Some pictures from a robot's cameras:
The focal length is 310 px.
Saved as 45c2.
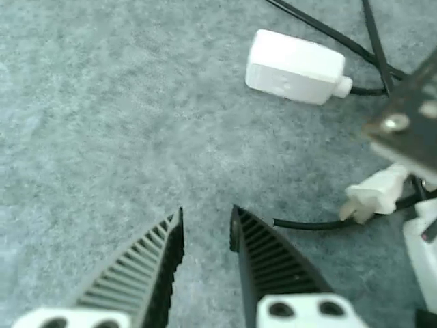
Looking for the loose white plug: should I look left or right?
right

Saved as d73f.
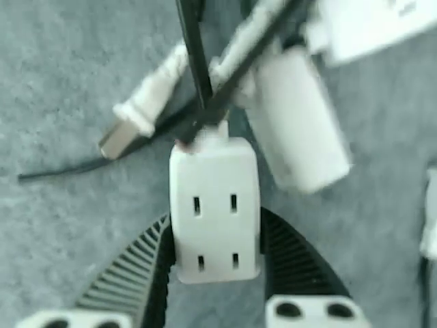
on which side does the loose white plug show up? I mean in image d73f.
left

